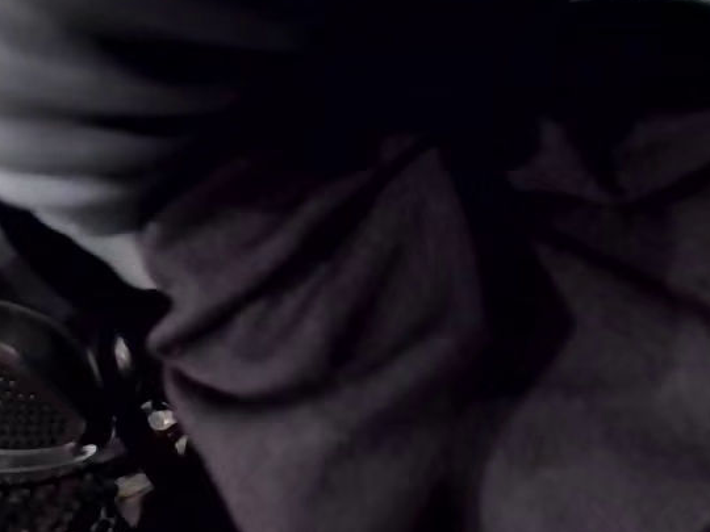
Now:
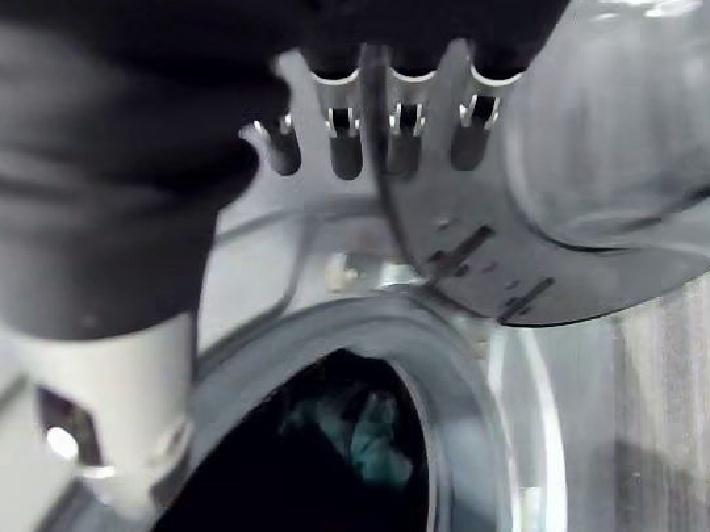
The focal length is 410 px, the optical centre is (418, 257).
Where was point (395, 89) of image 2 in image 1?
moved
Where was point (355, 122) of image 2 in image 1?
moved
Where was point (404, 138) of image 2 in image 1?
moved
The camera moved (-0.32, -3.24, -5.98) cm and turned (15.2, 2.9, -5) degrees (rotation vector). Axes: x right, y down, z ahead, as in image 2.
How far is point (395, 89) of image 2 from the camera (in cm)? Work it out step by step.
Same point in image 1: it moved, so can't triangulate
Estimated depth ~ 12.8 cm
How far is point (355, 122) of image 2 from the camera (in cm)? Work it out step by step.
Same point in image 1: it moved, so can't triangulate
Estimated depth ~ 14.0 cm
